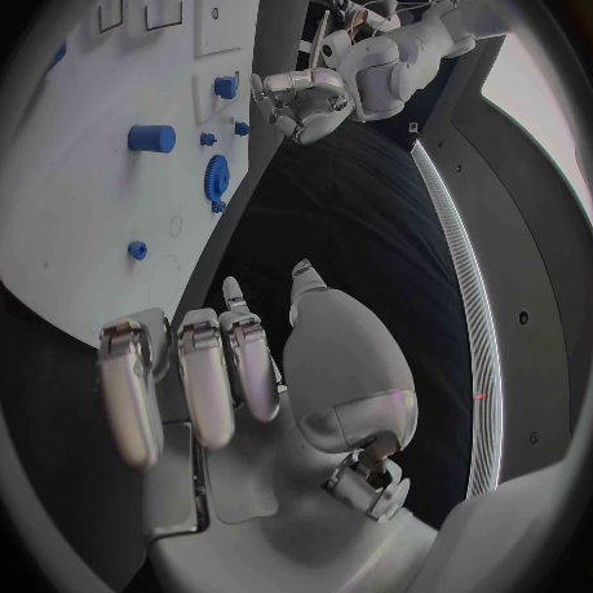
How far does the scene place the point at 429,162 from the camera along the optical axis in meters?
1.81

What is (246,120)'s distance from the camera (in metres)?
0.27

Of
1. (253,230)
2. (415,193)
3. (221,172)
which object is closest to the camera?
(221,172)

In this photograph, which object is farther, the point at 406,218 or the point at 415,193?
the point at 415,193

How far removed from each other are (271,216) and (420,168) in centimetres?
269.0

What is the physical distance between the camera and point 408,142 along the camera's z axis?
216.2 centimetres

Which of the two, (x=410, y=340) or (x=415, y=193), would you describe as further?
(x=415, y=193)

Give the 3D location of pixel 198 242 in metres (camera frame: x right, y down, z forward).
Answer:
(-0.160, -0.071, 0.249)

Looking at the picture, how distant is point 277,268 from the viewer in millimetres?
755

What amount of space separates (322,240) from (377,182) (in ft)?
3.08

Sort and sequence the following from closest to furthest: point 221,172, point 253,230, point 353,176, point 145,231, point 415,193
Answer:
point 145,231, point 221,172, point 253,230, point 353,176, point 415,193

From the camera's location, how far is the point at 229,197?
1.050 ft

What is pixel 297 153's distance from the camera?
112.9 cm

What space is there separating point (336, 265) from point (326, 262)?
0.185ft

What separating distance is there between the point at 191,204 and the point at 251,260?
53.5cm

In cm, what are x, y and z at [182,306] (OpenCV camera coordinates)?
(-19.2, 1.5, 25.4)

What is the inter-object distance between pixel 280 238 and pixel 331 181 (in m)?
0.59

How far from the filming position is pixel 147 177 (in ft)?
0.34

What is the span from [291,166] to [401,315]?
39.85 inches

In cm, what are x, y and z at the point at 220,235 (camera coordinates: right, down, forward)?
(-16.7, -10.7, 34.9)

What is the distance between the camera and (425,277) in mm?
1048

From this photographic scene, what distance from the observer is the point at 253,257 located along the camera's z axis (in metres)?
0.74

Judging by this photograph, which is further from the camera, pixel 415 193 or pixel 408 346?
pixel 415 193
